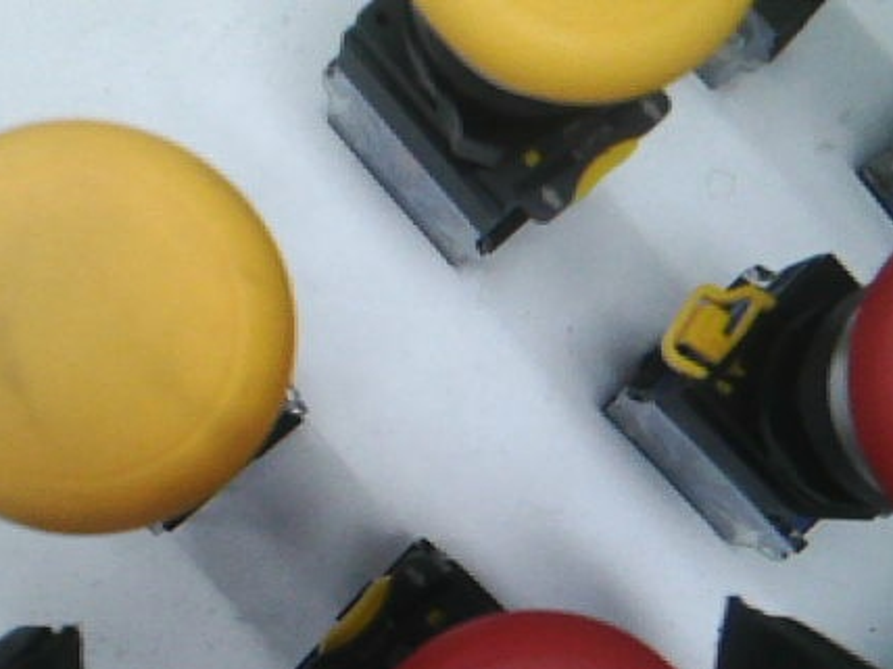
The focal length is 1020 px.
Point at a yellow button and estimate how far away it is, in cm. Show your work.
Position in the image: (84, 307)
Edges: (80, 121), (80, 530)
Size in pixels = 530 − 121 = 409 px
Actual size ≈ 3.7 cm
Depth = focal length × actual size ÷ size in pixels = 1020 × 3.7 ÷ 409 = 9.2 cm
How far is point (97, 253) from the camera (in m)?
0.092
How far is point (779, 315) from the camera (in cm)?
13.7
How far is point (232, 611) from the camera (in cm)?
16.6
